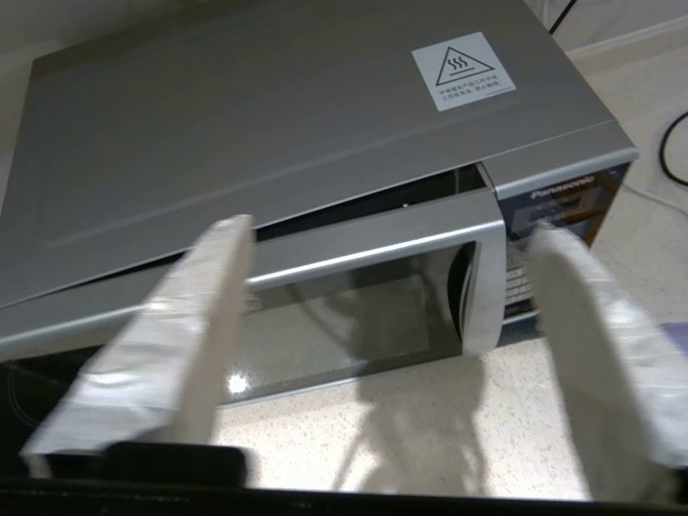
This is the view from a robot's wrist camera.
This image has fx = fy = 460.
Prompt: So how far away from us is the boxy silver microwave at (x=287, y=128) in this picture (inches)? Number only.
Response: 14.7

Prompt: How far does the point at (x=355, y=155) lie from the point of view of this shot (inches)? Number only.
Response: 13.3

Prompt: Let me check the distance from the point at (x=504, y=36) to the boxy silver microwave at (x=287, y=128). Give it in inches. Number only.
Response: 7.3

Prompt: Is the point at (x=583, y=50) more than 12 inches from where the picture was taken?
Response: Yes.

